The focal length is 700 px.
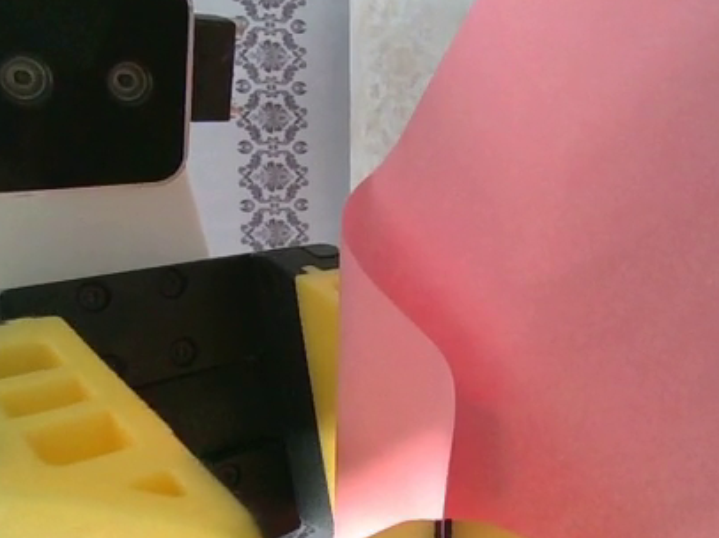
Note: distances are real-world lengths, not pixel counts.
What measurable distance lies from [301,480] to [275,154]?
0.599 m

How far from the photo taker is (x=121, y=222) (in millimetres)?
159

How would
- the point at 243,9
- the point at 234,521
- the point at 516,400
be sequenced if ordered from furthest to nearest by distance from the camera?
the point at 243,9 > the point at 516,400 > the point at 234,521

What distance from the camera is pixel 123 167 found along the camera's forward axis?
15.5cm

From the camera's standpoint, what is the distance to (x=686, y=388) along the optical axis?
0.372ft

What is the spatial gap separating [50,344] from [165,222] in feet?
0.179

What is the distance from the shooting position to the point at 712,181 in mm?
119

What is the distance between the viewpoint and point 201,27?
0.152m

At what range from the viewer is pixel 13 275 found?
0.502 feet

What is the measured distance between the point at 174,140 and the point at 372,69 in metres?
0.464

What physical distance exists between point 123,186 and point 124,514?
0.301 feet

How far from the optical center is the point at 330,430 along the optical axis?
0.145 meters

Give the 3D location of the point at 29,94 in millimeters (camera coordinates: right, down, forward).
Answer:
(-62, -33, 141)

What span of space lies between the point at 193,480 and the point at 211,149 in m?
0.662

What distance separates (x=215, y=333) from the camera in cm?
16.2

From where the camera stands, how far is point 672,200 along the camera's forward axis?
0.391 feet

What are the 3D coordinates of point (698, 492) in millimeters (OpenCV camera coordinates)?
(59, 39, 114)

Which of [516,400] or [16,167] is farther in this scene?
[16,167]

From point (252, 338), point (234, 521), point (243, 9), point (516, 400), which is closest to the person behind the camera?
point (234, 521)

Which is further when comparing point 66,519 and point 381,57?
point 381,57

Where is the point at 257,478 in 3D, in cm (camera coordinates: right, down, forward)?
(-2.3, 4.9, 16.4)

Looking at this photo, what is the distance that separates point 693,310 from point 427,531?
0.064 meters

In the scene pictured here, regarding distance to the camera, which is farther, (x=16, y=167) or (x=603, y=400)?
(x=16, y=167)
